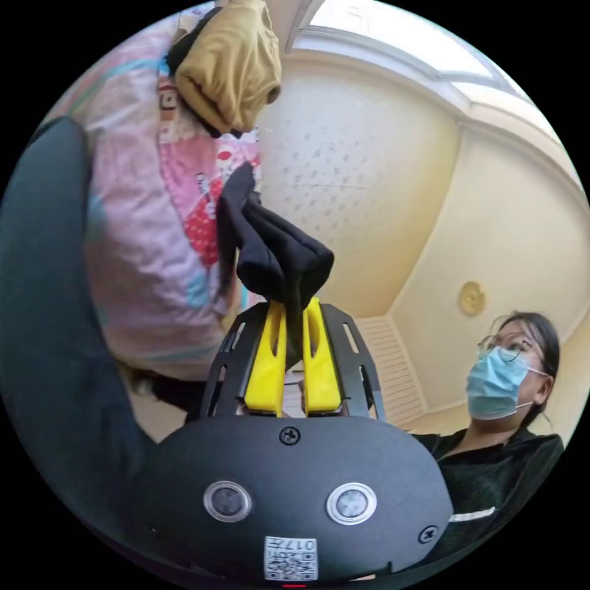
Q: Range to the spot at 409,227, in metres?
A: 2.115 metres.
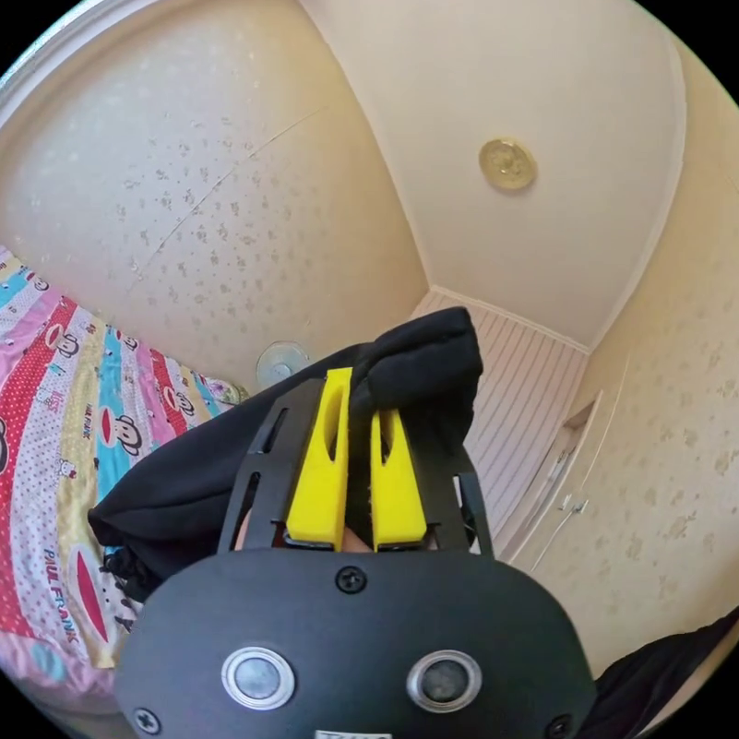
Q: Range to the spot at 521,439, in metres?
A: 2.412 metres.
